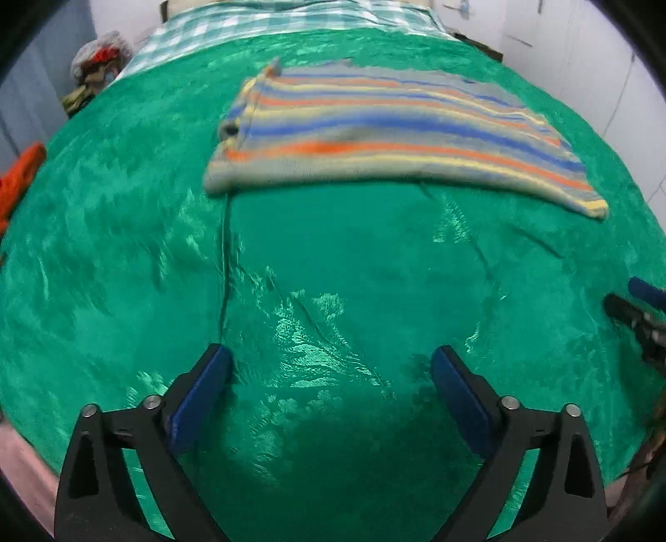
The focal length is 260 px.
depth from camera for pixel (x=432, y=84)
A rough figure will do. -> About 26 cm
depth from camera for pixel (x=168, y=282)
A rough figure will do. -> About 12 cm
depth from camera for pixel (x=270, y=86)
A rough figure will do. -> About 24 cm
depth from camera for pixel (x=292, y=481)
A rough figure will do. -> About 9 cm
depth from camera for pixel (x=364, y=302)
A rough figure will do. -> About 13 cm
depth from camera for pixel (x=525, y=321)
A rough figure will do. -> About 12 cm
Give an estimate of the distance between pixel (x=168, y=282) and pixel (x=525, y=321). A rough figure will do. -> About 21 cm
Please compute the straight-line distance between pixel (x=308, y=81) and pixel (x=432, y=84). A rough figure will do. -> About 17 cm
